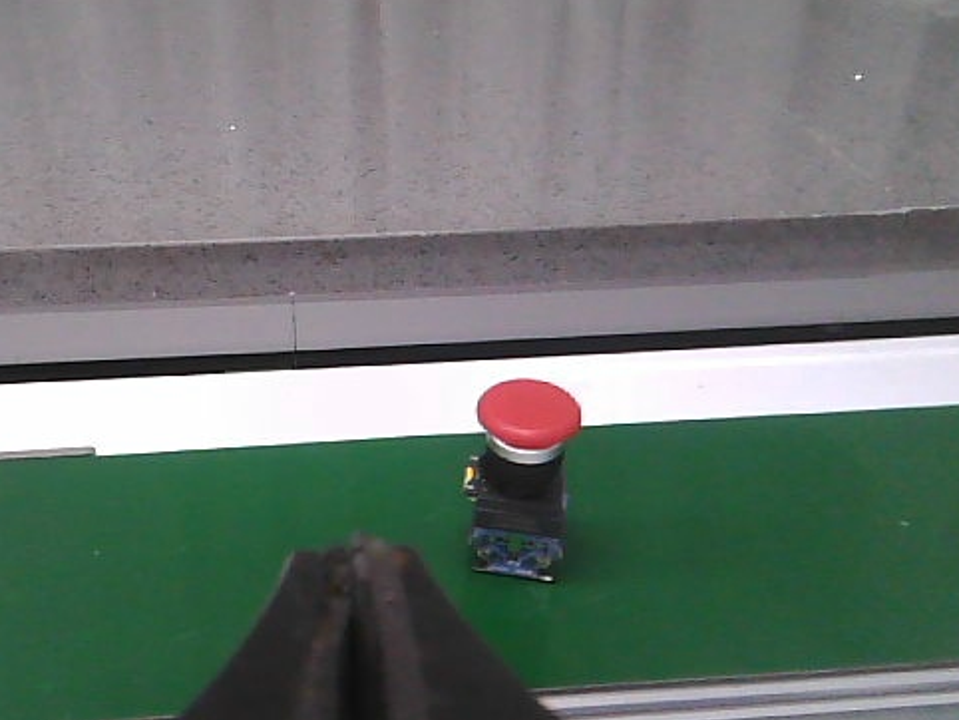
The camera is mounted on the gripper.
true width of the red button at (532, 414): 0.038 m
